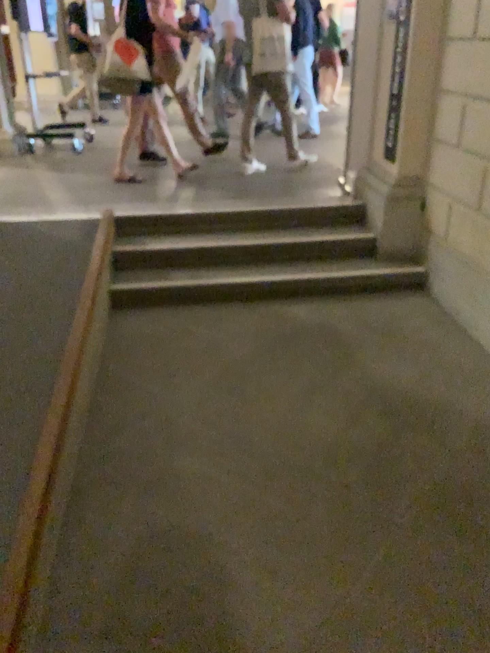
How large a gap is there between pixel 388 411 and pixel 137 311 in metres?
1.67

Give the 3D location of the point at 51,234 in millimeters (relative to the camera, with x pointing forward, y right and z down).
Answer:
(3619, -1260, -554)

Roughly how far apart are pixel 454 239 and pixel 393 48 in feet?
4.73

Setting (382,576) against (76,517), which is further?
(76,517)

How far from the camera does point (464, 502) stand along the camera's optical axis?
2004mm

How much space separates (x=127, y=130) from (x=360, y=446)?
3.45m

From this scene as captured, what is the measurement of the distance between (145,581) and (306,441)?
0.88m

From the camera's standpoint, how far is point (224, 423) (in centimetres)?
243

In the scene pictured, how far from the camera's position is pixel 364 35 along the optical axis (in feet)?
12.3

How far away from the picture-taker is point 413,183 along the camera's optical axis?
12.0 ft

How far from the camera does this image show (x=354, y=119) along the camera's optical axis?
13.2ft

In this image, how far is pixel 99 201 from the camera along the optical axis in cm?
425

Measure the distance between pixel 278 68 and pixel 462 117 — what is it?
2.03 metres

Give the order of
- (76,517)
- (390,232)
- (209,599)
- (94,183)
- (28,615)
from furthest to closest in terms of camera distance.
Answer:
1. (94,183)
2. (390,232)
3. (76,517)
4. (209,599)
5. (28,615)

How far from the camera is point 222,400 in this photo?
102 inches

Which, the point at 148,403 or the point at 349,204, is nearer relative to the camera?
the point at 148,403

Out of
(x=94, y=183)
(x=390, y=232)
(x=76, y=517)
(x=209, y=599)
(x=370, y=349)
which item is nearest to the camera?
(x=209, y=599)

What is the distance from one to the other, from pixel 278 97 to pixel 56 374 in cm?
352

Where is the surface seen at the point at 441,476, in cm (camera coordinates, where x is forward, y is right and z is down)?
(212, 76, 60)

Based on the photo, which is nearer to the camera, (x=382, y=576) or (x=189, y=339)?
(x=382, y=576)

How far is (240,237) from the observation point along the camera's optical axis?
3938mm

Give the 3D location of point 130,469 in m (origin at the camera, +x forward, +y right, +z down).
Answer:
(2.18, -0.45, 0.59)

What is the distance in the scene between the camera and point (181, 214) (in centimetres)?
395
